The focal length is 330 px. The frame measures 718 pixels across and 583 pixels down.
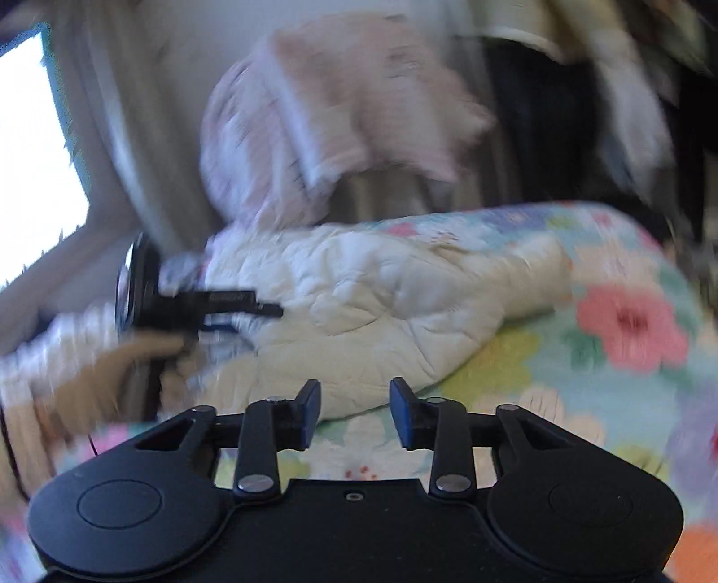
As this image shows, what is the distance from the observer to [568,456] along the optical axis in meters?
0.057

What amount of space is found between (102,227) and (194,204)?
0.460 m

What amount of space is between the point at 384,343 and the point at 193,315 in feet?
0.617

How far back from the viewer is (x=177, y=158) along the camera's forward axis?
126.7 centimetres

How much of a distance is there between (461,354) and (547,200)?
72.5 centimetres

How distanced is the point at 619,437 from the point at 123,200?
1.782 meters

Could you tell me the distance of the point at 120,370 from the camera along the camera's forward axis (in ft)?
0.797

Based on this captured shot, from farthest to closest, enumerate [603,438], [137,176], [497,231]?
[137,176], [497,231], [603,438]

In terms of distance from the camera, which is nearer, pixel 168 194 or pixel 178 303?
pixel 178 303

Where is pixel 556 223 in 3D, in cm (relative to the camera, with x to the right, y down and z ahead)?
(37.5, -16.8, 51.4)

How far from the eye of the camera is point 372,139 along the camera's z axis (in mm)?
766

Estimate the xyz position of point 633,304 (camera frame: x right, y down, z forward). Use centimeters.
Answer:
(34.9, -1.4, 30.6)

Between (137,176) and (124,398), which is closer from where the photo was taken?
(124,398)

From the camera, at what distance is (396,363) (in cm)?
32.4

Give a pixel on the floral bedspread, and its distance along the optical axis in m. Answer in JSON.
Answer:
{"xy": [628, 323], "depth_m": 0.289}

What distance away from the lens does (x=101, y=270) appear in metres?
1.167

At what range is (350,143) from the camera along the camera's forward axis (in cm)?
68.5

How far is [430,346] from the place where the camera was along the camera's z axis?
0.319m
